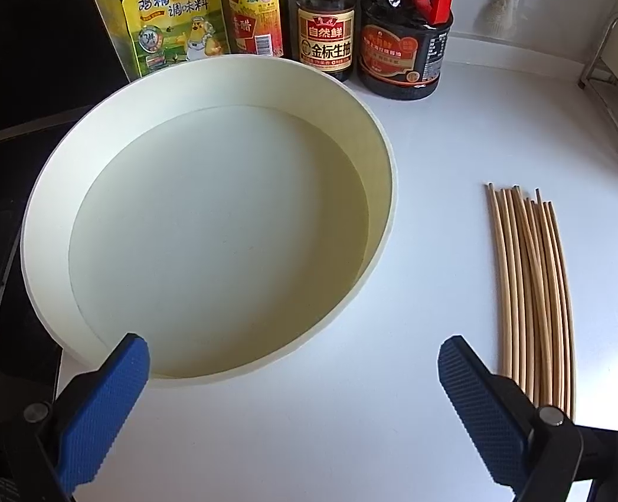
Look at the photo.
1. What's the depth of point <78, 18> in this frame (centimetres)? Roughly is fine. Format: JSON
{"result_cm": 27}
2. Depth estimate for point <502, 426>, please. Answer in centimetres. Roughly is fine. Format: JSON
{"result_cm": 7}
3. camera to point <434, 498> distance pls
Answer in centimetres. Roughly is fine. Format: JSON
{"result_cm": 20}
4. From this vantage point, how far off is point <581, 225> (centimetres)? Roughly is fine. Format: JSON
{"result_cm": 30}
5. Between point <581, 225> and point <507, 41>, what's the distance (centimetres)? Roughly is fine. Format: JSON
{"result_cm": 28}
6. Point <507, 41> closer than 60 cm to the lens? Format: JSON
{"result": true}
